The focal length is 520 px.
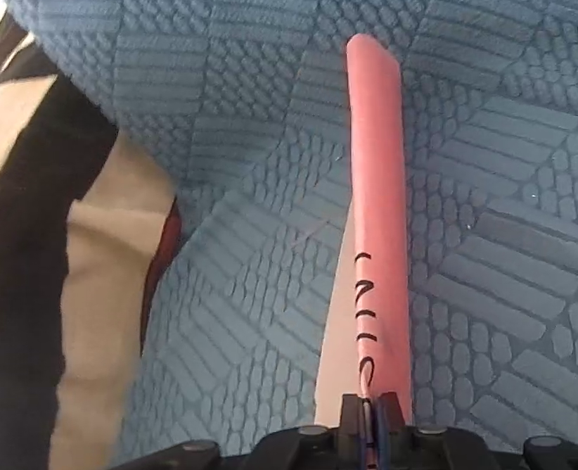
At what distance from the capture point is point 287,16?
0.909 feet

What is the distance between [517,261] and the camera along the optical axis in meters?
0.199

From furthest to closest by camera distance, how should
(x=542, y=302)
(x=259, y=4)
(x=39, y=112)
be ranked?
1. (x=39, y=112)
2. (x=259, y=4)
3. (x=542, y=302)

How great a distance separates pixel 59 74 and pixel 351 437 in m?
0.374

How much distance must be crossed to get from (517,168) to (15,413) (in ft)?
0.990

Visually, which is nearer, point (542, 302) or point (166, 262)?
point (542, 302)

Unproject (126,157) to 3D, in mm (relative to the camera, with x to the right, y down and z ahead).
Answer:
(-122, -59, 377)

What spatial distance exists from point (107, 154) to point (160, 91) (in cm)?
7.1

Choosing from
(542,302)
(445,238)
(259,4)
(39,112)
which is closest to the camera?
(542,302)

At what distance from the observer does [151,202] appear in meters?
0.376

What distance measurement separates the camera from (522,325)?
0.600ft

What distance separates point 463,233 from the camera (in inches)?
8.81

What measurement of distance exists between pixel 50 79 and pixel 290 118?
0.654 ft

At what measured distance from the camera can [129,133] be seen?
1.168 ft

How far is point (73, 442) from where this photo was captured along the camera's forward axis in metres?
0.290

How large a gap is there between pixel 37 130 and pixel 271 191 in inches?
7.09

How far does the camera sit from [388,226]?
0.169 m

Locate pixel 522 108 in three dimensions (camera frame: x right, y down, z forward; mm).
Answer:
(115, -66, 239)

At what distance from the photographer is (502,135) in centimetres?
23.9

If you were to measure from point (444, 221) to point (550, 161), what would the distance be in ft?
0.189

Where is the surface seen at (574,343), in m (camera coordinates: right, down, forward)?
(0.102, 0.038, 0.166)

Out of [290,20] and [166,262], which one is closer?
[290,20]

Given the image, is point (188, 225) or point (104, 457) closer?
point (104, 457)
